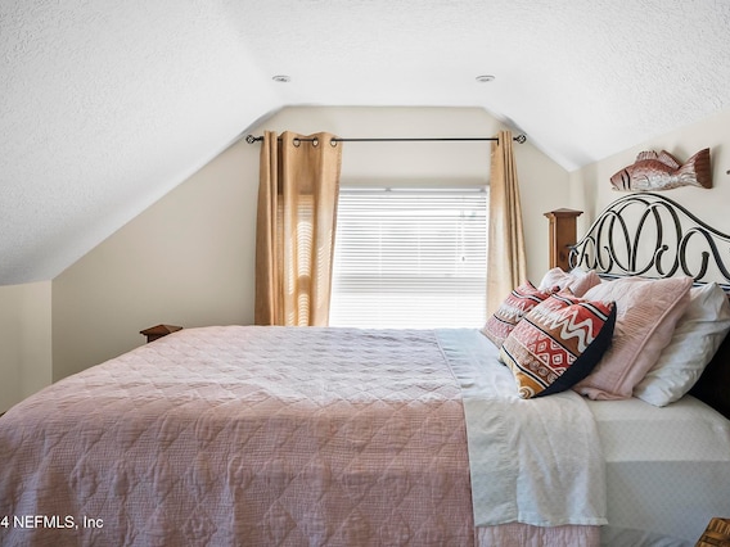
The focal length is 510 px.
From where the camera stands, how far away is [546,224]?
3.75 meters

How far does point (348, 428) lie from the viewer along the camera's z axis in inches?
56.7

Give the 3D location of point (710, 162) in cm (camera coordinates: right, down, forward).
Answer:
(137, -44, 203)

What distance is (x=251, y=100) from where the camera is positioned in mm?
3283

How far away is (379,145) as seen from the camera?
12.3 feet

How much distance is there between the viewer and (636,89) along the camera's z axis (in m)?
2.24

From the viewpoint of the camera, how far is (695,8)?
1643 millimetres

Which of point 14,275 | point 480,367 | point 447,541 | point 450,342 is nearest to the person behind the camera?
point 447,541

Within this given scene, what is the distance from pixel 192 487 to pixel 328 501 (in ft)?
1.20

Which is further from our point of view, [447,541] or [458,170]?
[458,170]

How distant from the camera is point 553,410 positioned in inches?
58.4

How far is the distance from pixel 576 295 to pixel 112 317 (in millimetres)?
3194

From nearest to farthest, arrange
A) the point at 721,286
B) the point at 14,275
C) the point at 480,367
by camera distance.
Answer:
the point at 721,286
the point at 480,367
the point at 14,275

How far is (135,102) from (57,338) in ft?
7.37

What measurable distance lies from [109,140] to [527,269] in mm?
2778

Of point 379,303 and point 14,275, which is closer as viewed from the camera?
point 14,275

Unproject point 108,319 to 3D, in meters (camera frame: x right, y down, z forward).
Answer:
(-1.88, 0.33, 3.80)

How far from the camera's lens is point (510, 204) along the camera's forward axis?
3639 mm

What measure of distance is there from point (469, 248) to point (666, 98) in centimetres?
179

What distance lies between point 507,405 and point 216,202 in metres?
2.88

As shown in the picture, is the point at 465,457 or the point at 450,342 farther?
the point at 450,342

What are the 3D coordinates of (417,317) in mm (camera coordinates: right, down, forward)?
(390, 331, 3830)

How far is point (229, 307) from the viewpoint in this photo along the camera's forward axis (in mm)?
3781
